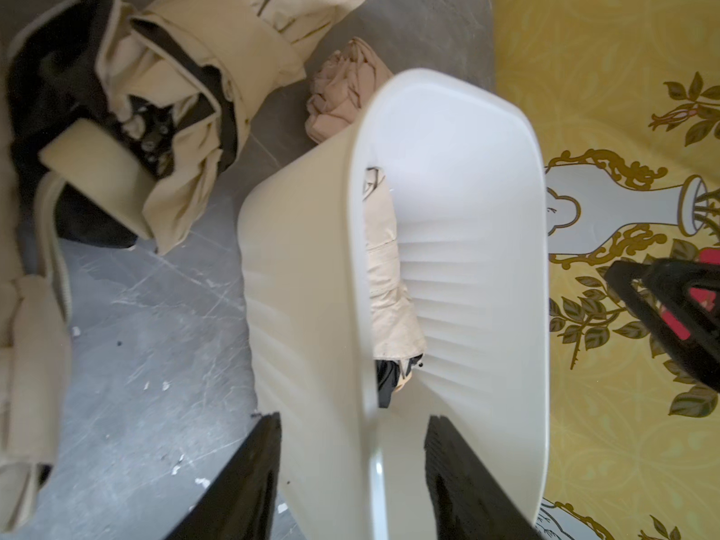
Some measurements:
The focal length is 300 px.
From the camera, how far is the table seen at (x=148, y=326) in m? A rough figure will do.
0.17 meters.

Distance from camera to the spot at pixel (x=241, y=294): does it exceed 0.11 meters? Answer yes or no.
Yes.

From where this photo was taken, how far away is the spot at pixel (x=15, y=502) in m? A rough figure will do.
0.10 meters.

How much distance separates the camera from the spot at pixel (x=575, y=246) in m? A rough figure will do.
0.47 meters.

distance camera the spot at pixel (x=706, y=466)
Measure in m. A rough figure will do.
0.41 meters.

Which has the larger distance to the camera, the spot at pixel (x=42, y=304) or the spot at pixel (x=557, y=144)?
The spot at pixel (x=557, y=144).

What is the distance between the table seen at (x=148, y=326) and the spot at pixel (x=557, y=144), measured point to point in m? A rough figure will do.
0.54 meters.

